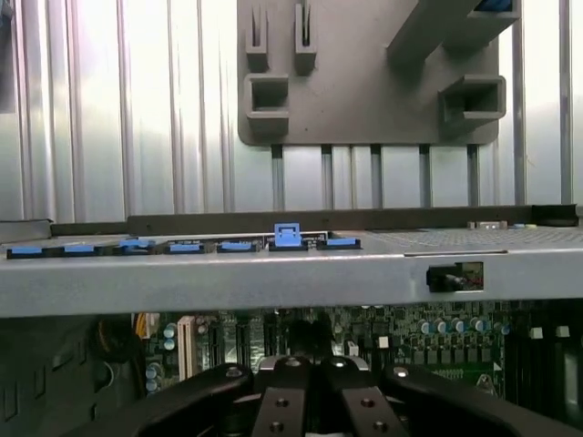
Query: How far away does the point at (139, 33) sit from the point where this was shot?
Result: Approx. 27.9 cm
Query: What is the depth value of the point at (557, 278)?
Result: Approx. 12.1 cm
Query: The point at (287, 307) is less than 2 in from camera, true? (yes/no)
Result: No
